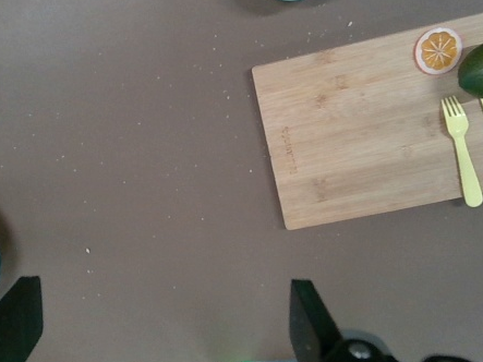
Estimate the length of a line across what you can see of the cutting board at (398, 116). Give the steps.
Physical size ≈ 23.7 cm
Edge pixels: (382, 37), (417, 205)
Size in the image = sqrt((417 - 382)^2 + (205 - 37)^2) = 172 px
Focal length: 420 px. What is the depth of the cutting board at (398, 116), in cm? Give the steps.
Distance from the camera = focal length * physical size / size in the image = 420 * 23.7 / 172 = 57.9 cm
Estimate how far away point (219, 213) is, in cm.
62.6
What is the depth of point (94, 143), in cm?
61.8
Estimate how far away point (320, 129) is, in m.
0.570
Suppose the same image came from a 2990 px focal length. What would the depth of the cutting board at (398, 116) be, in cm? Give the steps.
Distance from the camera = focal length * physical size / size in the image = 2990 * 23.7 / 172 = 412.0 cm
